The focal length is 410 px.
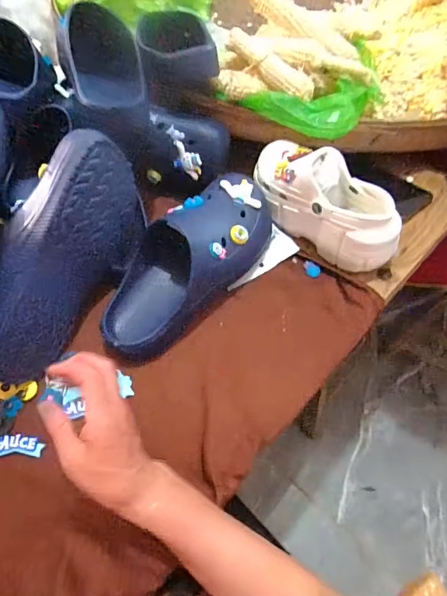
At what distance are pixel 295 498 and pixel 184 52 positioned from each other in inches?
37.11

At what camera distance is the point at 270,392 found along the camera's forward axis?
0.479 meters

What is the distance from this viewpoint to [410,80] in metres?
0.710

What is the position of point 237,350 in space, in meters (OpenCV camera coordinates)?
(0.018, 0.066, 0.508)

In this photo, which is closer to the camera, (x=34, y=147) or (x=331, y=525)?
(x=34, y=147)

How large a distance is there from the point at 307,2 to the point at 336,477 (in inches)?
45.58

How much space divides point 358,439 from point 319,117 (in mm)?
792

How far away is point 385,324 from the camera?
1165 millimetres

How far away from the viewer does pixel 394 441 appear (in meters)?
1.020

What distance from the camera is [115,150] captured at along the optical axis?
49.7 centimetres

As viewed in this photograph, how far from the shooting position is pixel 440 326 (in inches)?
39.99

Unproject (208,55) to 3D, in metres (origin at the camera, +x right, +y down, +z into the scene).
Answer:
(-0.021, -0.344, 0.578)

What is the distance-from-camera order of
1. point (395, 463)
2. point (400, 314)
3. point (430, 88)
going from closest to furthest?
point (430, 88) → point (395, 463) → point (400, 314)

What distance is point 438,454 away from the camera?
0.993m

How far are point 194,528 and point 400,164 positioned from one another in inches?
24.69

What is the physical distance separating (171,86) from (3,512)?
1.883 ft

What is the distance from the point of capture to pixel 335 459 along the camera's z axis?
1.013 m

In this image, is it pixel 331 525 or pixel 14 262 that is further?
pixel 331 525

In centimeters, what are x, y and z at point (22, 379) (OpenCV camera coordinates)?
(-24.3, 9.8, 49.2)

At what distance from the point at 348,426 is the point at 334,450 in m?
0.071

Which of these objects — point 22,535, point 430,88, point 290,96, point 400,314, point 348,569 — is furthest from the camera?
point 400,314

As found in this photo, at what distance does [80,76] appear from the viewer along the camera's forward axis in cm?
53.3
